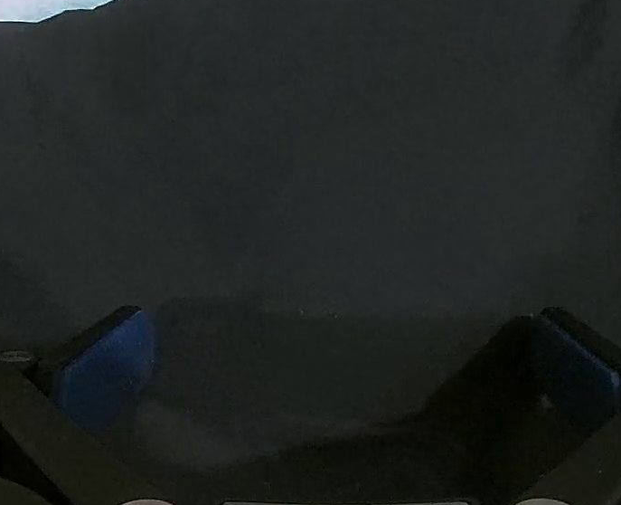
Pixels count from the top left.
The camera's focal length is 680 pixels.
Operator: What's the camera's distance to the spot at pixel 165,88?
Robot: 17.7 cm
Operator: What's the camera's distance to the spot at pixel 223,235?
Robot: 16.2 cm
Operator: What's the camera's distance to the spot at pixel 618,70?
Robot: 17.5 cm
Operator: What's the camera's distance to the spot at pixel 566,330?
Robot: 12.3 cm
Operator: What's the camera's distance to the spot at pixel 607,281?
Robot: 15.3 cm
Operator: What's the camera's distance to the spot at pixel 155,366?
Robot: 15.1 cm
